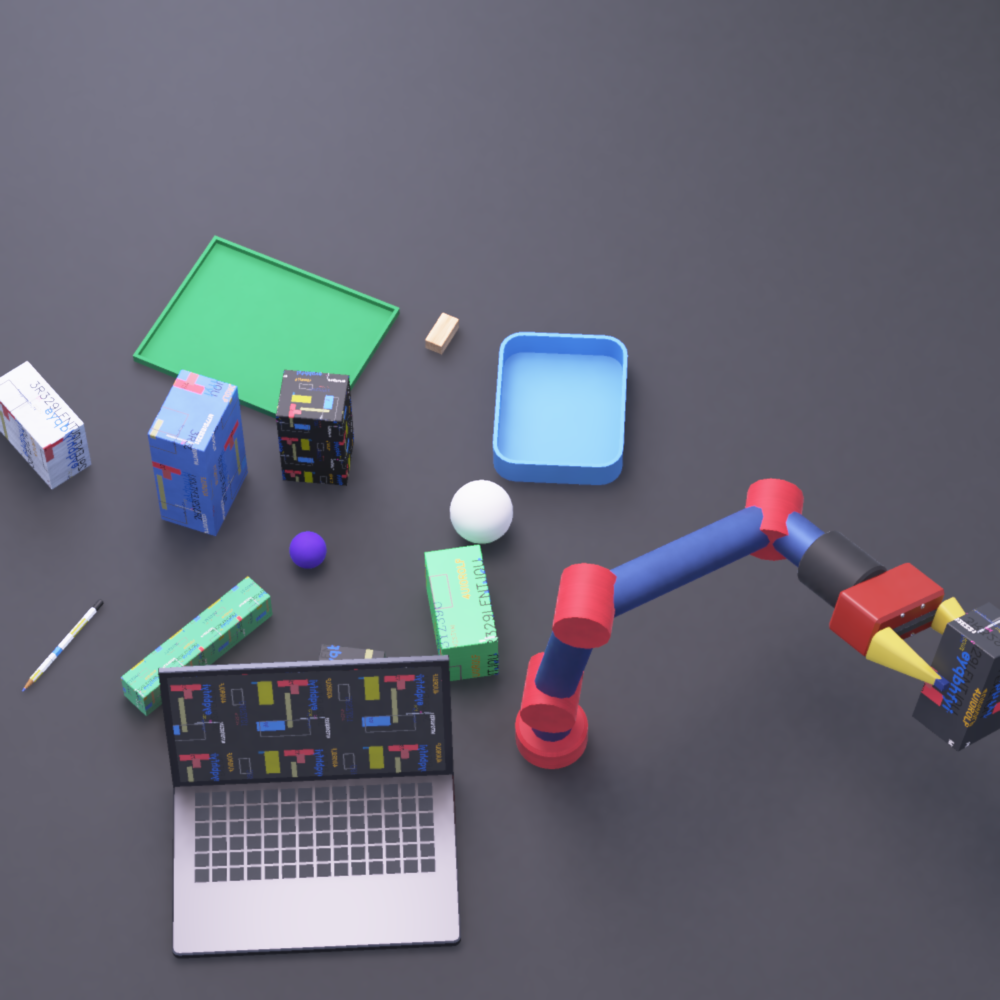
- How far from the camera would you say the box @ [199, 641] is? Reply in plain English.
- About 12.5 ft from the camera.
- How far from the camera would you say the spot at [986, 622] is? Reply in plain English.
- About 11.4 ft from the camera.
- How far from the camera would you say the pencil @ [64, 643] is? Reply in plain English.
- About 12.6 ft from the camera.
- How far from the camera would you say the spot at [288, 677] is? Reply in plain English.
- About 11.8 ft from the camera.
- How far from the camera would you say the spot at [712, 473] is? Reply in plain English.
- About 13.0 ft from the camera.
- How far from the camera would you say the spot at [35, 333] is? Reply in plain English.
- About 13.4 ft from the camera.
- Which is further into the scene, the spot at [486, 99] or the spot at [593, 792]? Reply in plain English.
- Looks like the spot at [486, 99].
